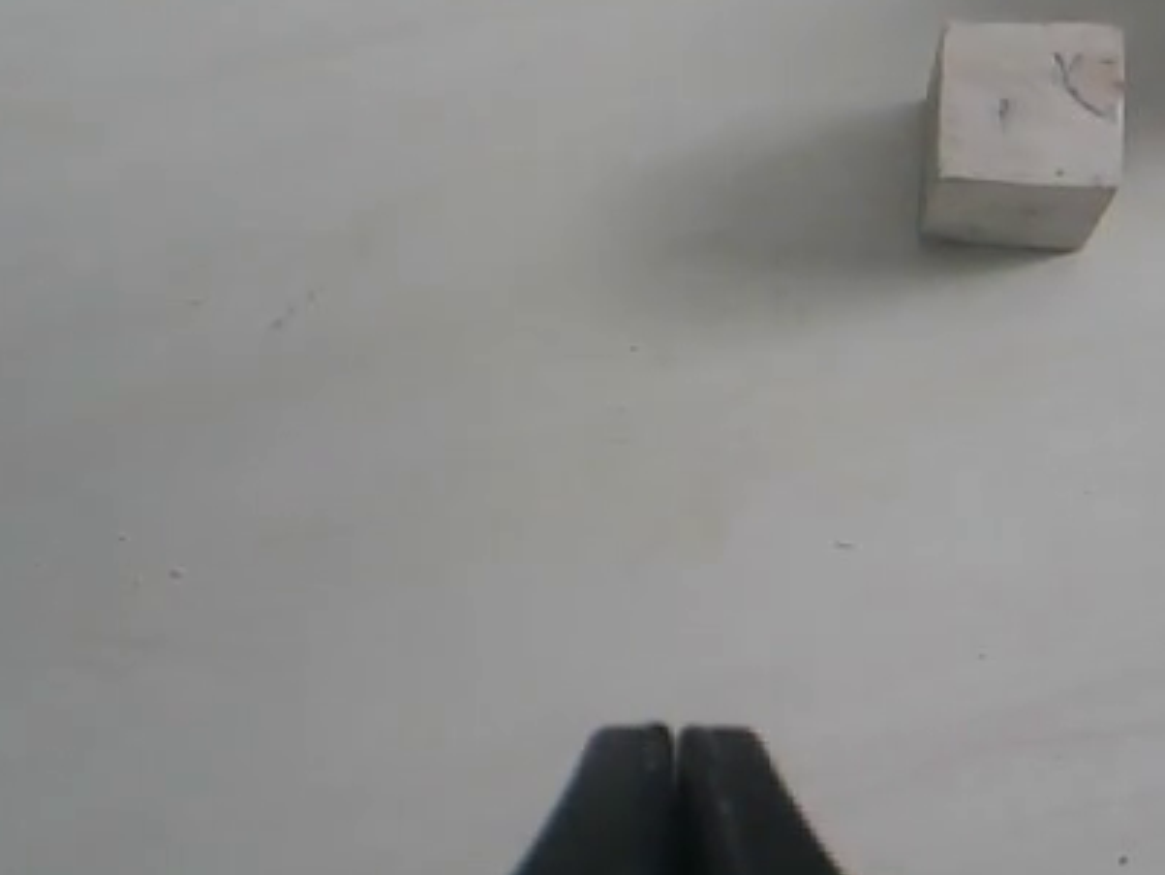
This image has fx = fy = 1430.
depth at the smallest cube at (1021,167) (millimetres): 316
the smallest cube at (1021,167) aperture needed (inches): 1.7
